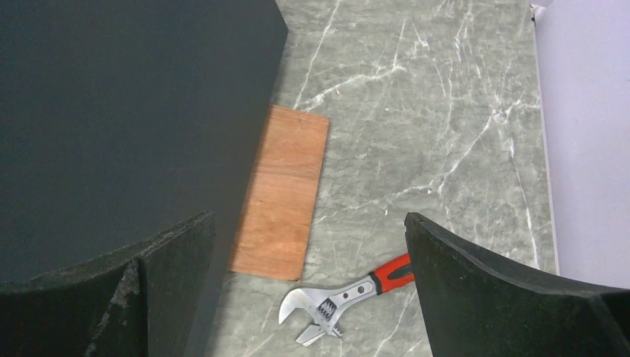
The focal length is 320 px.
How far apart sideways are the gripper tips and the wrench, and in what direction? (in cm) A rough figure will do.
Right 1 cm.
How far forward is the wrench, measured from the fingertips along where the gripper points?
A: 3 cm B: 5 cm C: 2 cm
B: 5 cm
